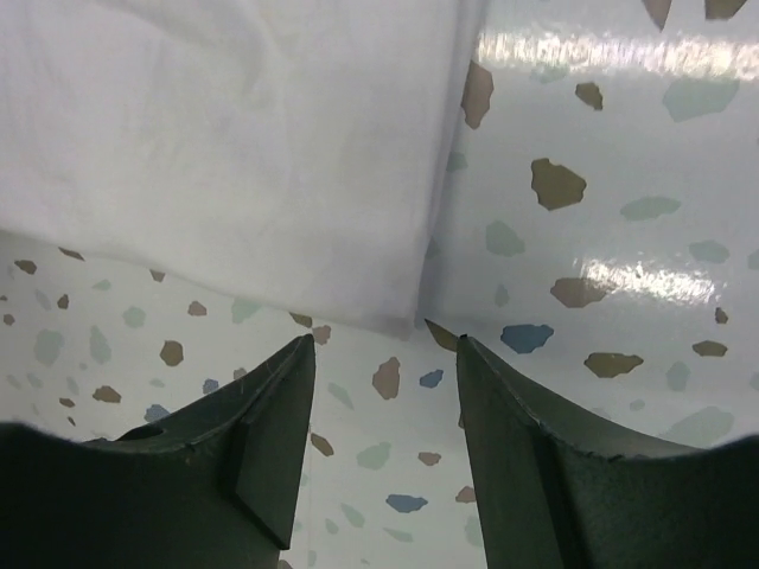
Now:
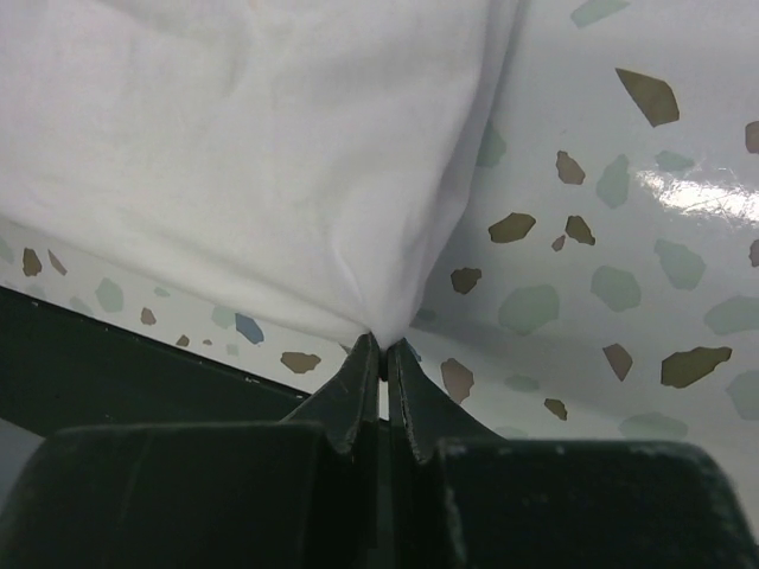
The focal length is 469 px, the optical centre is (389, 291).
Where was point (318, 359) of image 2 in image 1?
out of view
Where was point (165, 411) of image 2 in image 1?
out of view
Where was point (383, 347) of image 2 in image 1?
on the gripper
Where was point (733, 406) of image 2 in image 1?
out of view
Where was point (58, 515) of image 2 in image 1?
on the gripper
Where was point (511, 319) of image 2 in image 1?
out of view
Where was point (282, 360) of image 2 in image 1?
out of view
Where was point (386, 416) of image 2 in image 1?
on the gripper
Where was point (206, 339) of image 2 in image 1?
out of view
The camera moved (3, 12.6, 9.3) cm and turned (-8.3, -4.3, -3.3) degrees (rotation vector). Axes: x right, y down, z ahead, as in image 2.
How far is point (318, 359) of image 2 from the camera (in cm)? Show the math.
Same point in image 1: out of view, so can't triangulate
Depth by eye: about 19.0 cm
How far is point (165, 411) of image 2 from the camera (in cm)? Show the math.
Same point in image 1: out of view, so can't triangulate
Depth by eye: about 24.2 cm
